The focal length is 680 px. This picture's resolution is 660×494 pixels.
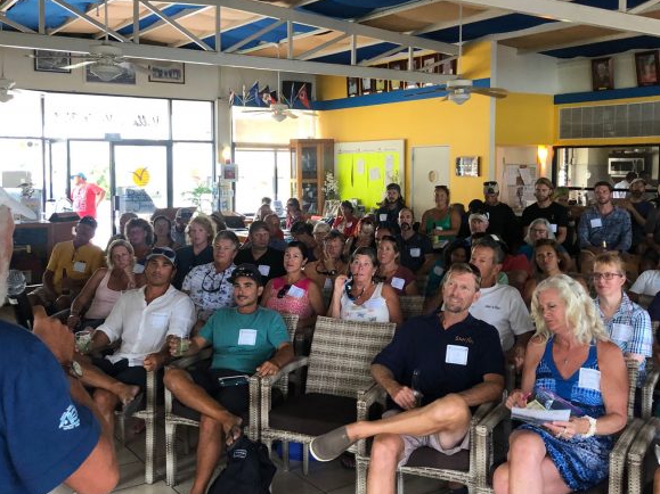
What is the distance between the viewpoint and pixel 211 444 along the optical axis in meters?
3.51

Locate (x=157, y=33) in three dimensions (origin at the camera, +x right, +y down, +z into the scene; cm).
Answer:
(-284, -352, 1111)

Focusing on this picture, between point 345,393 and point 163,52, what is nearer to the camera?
point 345,393

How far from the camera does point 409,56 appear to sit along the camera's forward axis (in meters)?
10.1

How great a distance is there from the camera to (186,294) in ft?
14.7

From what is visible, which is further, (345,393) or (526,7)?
(526,7)

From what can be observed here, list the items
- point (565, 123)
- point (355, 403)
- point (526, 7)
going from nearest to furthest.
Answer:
1. point (355, 403)
2. point (526, 7)
3. point (565, 123)

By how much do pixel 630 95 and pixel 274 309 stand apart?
878 centimetres

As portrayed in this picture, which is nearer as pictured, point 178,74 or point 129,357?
point 129,357

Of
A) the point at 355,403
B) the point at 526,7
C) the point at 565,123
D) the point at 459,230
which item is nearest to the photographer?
the point at 355,403

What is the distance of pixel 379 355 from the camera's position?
3.48 metres

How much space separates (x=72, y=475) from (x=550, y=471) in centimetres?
200

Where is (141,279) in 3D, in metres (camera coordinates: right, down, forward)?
(-1.33, 0.23, 4.82)

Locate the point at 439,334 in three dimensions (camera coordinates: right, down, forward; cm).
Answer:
(54, 43, 337)

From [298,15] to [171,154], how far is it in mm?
5259

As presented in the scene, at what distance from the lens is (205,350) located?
4067 mm

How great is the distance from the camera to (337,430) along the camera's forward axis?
123 inches

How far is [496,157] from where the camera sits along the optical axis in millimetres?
10951

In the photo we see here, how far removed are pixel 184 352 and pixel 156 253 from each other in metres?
0.71

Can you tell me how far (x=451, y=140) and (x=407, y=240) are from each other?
5513mm

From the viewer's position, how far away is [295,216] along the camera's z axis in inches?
362

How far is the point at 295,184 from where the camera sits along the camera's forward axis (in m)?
13.8

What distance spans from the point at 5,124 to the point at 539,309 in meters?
10.6
